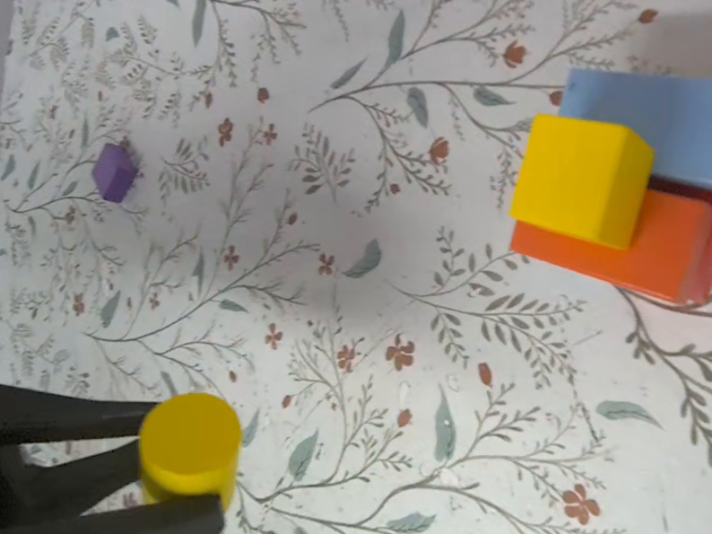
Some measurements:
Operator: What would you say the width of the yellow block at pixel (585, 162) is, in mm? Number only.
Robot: 37
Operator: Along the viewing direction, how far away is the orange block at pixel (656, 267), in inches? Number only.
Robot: 7.2
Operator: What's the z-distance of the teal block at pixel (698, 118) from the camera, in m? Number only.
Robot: 0.181
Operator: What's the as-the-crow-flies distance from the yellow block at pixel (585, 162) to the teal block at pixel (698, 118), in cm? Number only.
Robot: 4.2
